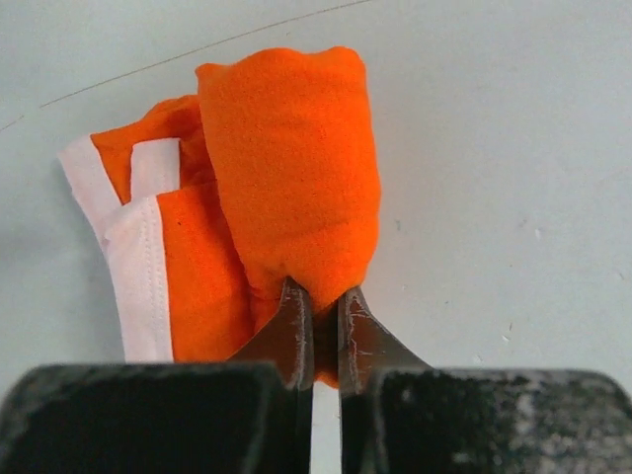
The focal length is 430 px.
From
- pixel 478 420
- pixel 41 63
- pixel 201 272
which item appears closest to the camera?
pixel 478 420

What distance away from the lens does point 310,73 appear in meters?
0.121

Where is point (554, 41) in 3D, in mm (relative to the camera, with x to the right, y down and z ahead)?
(88, -72, 151)

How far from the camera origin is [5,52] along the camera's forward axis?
183mm

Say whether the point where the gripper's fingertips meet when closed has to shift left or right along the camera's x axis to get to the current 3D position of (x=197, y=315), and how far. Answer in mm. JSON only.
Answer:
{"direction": "left", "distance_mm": 45}

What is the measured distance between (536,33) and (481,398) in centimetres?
16.4

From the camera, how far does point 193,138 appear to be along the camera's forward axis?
15.4 centimetres

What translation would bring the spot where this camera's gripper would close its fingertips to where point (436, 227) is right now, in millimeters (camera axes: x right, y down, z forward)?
(40, -23, 10)

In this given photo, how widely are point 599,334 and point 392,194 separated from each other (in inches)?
3.66

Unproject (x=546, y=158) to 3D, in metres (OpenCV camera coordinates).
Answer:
(0.085, -0.029, 0.153)

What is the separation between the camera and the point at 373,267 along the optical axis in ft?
0.534

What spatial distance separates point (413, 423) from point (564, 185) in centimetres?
15.1

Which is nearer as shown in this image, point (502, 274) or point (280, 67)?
point (280, 67)

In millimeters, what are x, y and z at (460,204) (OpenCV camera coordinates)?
(55, -12, 158)

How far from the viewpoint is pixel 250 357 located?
0.083 m

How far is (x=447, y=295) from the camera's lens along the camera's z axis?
6.26 inches

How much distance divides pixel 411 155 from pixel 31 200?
15.8cm

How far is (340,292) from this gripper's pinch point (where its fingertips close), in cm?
2.4

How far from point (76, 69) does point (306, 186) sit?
0.124 m

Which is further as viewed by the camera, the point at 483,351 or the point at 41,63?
the point at 41,63

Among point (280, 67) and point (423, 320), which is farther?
point (423, 320)

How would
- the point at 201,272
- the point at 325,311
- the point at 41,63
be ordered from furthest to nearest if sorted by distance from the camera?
the point at 41,63 > the point at 201,272 > the point at 325,311

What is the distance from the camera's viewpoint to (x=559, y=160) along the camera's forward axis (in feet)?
0.499

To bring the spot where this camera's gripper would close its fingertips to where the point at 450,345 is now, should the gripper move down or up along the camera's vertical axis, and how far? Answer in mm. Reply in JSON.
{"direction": "down", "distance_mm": 22}

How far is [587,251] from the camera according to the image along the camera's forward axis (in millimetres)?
152

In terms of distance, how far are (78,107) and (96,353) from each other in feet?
0.335

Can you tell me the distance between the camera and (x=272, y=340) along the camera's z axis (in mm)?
93
